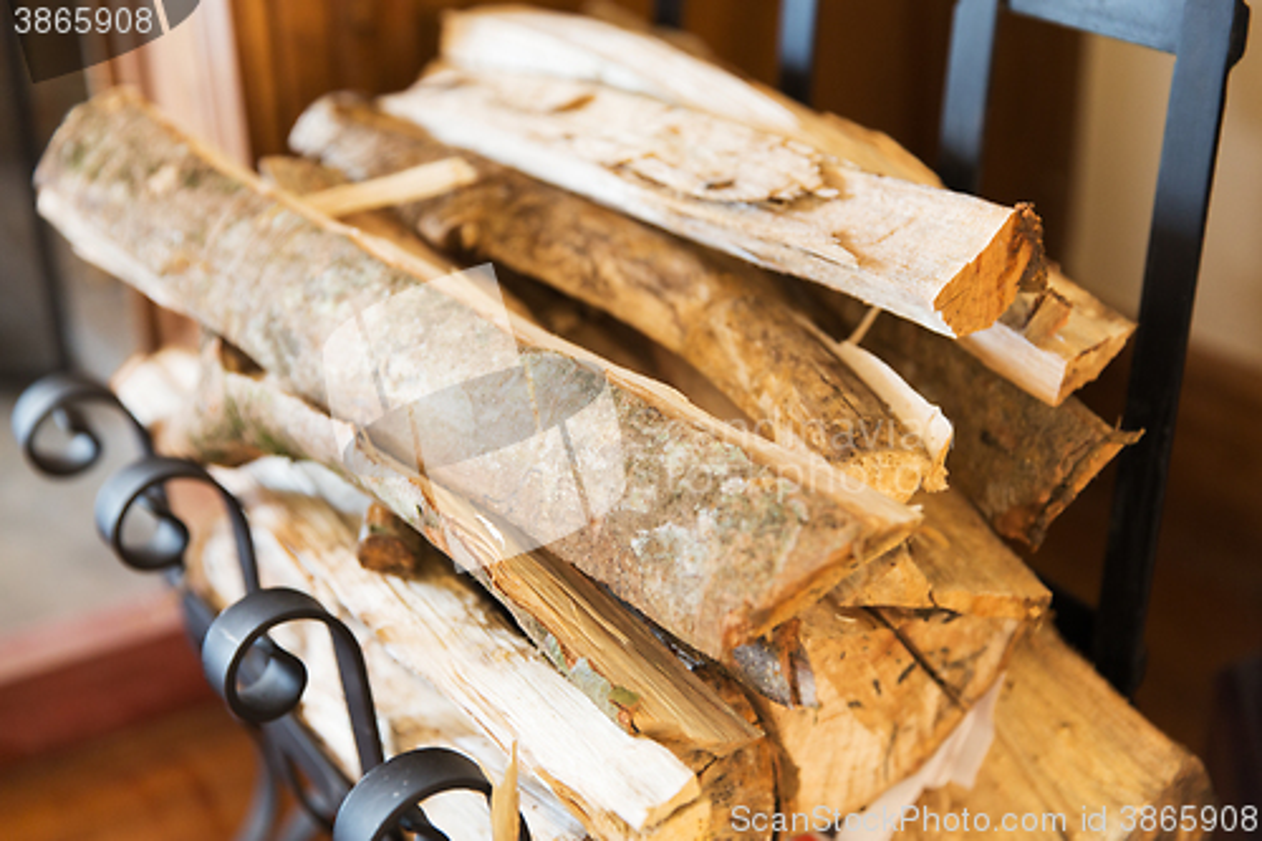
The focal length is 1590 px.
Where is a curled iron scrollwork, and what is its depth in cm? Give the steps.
Location: (69, 420)
Opposite edges: (13, 417), (147, 430)
Apparent size = √((147 − 13)² + (430 − 417)²) = 135 px
Physical size ≈ 5.7 cm
Distance from the camera = focal length × physical size / apparent size = 1590 × 5.7 / 135 = 67.1 cm
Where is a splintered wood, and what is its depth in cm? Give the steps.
Location: (743, 190)
Opposite edges: (389, 99), (1036, 286)
Apparent size = √((1036 − 389)² + (286 − 99)²) = 673 px
Physical size ≈ 24.6 cm
Distance from the camera = focal length × physical size / apparent size = 1590 × 24.6 / 673 = 58.1 cm
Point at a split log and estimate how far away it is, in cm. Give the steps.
Location: (463, 344)
Opposite edges: (46, 155), (826, 587)
Apparent size = √((826 − 46)² + (587 − 155)²) = 892 px
Physical size ≈ 30.3 cm
Distance from the camera = focal length × physical size / apparent size = 1590 × 30.3 / 892 = 54.0 cm
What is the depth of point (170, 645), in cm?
88.9
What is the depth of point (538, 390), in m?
0.524
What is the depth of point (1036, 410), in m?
0.569
